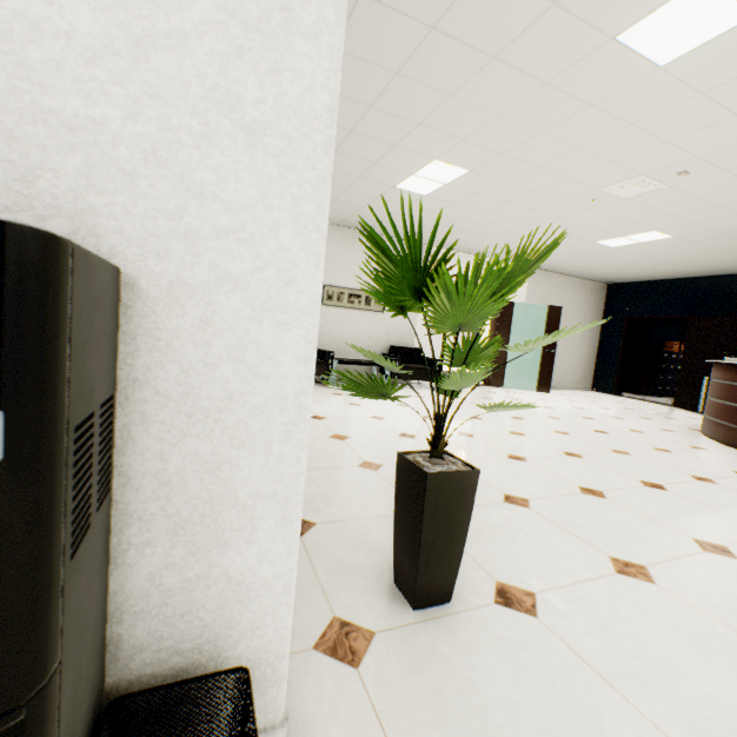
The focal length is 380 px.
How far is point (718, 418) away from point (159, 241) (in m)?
7.03

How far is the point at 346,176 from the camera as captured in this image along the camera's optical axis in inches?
192

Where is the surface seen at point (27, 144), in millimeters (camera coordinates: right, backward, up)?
(-553, -605, 364)

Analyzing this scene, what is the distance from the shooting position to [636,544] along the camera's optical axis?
2.13 m

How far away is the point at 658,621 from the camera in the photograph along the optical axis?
4.99 feet

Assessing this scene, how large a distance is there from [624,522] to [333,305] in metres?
5.95

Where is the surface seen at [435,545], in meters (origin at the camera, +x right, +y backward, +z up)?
(0.25, -1.41, -0.66)

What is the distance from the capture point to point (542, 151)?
3.79 meters

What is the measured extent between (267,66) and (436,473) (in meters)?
1.23

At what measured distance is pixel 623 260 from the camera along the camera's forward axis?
7793 millimetres

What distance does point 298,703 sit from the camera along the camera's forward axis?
104 centimetres

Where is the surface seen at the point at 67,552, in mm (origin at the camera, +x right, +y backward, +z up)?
(-371, -463, -227)

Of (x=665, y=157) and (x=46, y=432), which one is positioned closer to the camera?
(x=46, y=432)

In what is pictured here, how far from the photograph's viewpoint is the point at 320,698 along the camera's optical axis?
3.47 ft

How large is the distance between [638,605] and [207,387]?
1.94 metres

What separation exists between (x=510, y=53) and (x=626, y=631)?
3337 mm

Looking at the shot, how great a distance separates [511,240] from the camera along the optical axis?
7130 millimetres

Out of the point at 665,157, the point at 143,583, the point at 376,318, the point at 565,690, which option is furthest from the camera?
the point at 376,318

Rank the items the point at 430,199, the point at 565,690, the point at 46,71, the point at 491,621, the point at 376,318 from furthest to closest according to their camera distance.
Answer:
1. the point at 376,318
2. the point at 430,199
3. the point at 491,621
4. the point at 565,690
5. the point at 46,71

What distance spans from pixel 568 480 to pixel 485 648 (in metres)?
2.13

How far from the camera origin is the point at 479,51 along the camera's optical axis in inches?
101

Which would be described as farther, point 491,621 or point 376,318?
point 376,318

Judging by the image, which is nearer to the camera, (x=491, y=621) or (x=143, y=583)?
(x=143, y=583)
